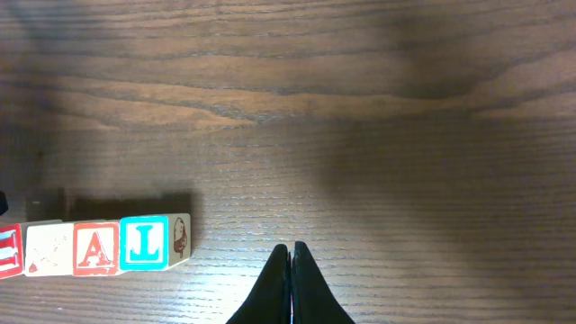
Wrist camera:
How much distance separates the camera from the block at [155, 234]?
164 mm
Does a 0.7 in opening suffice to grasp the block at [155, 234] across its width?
no
